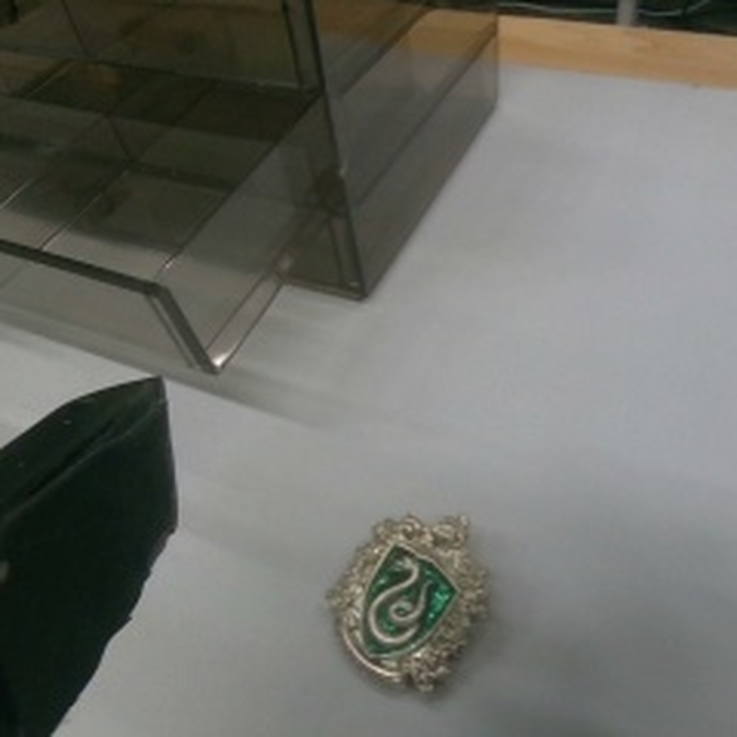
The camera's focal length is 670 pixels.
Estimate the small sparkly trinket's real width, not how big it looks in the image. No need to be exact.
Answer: Somewhere near 0.03 meters.
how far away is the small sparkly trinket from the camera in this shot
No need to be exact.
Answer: 0.15 meters.
